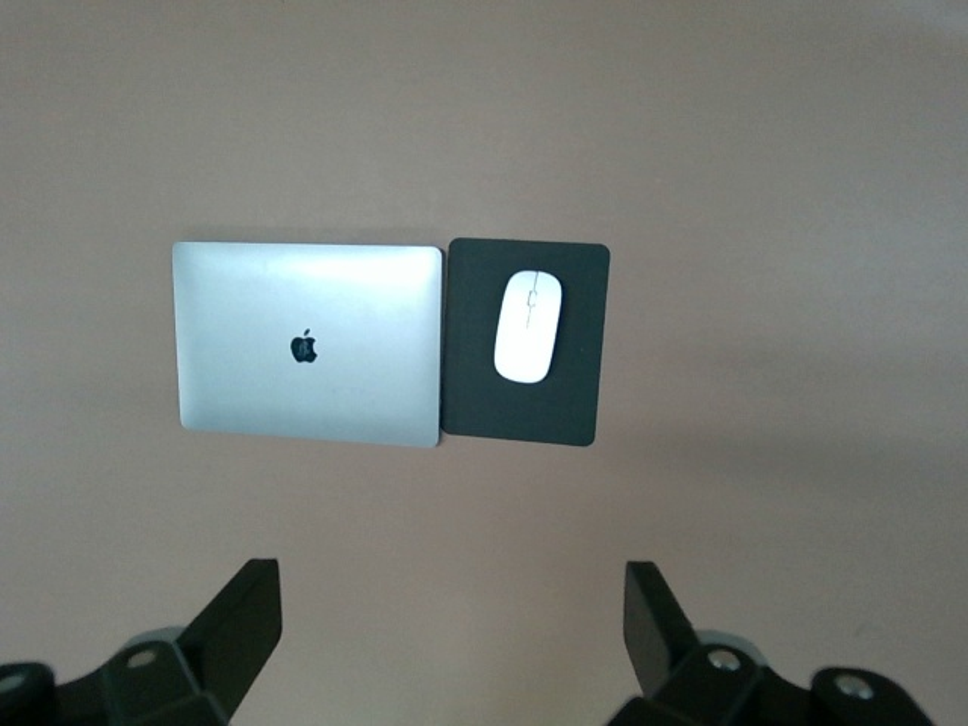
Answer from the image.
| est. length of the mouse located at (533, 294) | 113 mm. |
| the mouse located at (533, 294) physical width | 58 mm. |
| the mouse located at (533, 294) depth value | 587 mm. |
